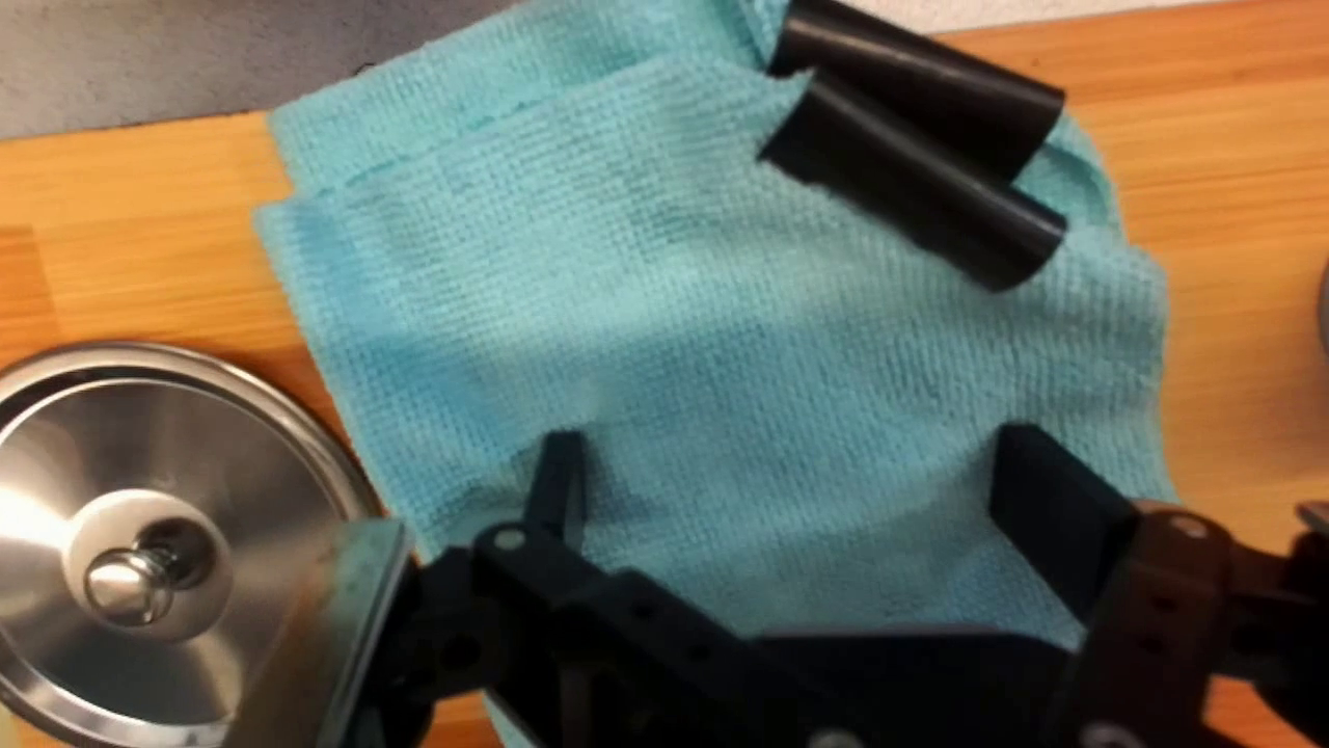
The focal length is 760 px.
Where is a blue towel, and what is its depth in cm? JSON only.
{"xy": [555, 266], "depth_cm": 15.8}
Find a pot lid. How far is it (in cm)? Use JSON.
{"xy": [182, 486], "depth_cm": 17.5}
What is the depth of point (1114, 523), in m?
0.12
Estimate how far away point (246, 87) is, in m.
0.70
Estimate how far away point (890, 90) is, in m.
0.14
